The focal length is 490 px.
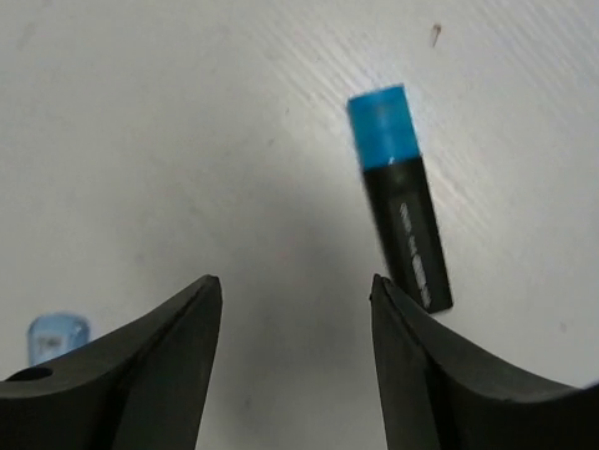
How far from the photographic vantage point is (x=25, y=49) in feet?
0.786

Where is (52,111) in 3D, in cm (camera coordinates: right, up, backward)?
(-12.0, 5.5, -24.1)

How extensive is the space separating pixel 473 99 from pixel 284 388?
6.54 inches

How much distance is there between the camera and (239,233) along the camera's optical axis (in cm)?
23.8

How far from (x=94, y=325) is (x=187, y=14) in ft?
0.521

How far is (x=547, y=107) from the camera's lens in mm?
221

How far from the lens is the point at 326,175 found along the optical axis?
232mm

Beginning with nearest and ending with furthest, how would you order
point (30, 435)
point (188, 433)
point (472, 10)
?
point (30, 435)
point (188, 433)
point (472, 10)

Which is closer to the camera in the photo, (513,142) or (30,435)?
(30,435)

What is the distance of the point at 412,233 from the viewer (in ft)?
0.706

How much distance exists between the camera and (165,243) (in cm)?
24.1

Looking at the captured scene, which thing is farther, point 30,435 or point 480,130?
point 480,130

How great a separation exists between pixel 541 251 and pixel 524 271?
12 millimetres

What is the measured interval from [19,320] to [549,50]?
290 mm

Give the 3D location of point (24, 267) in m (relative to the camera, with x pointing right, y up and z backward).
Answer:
(-0.139, -0.021, -0.248)

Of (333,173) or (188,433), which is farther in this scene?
(333,173)

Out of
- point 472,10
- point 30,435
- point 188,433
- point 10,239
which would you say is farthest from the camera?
point 10,239

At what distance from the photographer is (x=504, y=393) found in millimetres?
63

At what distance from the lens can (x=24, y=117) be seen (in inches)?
9.54

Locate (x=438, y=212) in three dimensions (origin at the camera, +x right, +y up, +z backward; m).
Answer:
(0.066, 0.006, -0.229)

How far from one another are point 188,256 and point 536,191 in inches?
6.64

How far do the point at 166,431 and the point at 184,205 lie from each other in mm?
152

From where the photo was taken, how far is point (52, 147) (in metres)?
0.242
